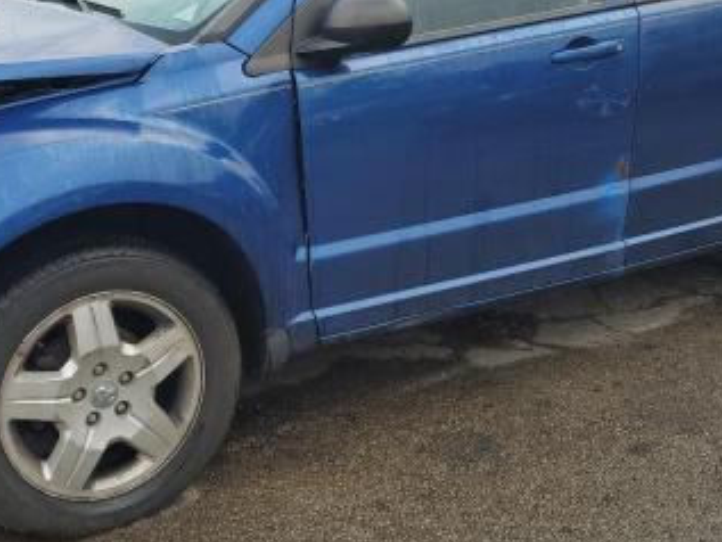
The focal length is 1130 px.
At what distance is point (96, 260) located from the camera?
2817mm

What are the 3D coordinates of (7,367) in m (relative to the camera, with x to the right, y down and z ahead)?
(-0.86, 0.23, 2.75)

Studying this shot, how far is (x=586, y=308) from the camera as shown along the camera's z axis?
454cm

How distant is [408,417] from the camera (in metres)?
3.63

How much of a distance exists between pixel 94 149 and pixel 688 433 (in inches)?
77.8

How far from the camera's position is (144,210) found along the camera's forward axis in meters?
2.91

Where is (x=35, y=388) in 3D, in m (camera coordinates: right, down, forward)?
(-0.81, 0.29, 2.81)

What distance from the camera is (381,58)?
317cm

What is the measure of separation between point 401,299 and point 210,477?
758mm

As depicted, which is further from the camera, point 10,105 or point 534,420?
point 534,420

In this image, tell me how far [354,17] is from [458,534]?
1376mm

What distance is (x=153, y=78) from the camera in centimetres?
290

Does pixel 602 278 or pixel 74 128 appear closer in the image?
pixel 74 128

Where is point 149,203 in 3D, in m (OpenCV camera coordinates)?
(-0.54, -0.17, 2.85)

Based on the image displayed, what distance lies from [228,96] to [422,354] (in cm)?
149

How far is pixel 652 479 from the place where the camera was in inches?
128

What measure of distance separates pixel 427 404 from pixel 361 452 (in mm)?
381

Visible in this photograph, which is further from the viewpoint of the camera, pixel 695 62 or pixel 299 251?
pixel 695 62

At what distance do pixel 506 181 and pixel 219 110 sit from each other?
97cm

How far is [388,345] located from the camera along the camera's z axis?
4.21 metres

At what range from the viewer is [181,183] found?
2.86 meters
